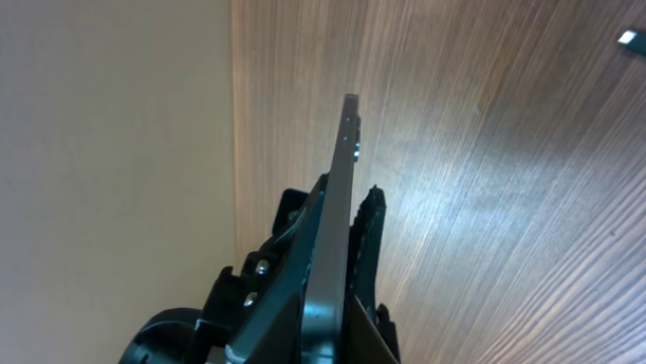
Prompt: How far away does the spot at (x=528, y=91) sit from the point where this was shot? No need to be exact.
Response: The z-distance from the camera to the spot at (x=528, y=91) is 30 centimeters.

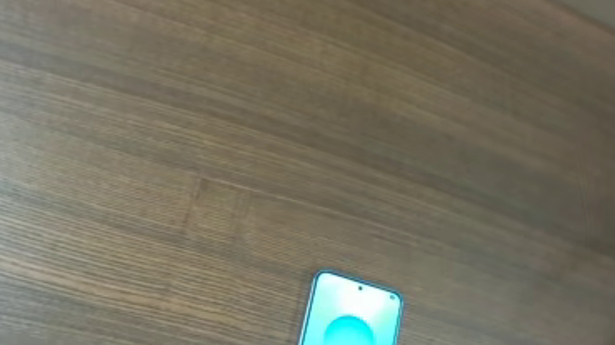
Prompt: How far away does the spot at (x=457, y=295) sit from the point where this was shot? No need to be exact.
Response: The z-distance from the camera to the spot at (x=457, y=295) is 43 centimeters.

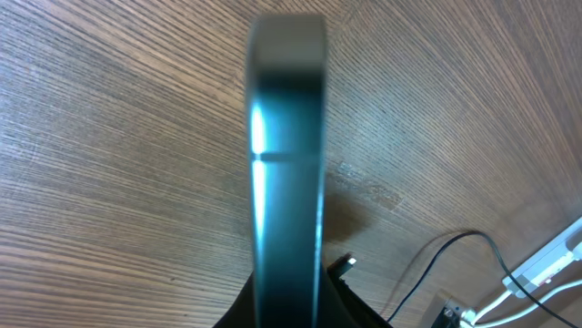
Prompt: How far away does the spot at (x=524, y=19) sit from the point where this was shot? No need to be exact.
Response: The z-distance from the camera to the spot at (x=524, y=19) is 21 centimeters.

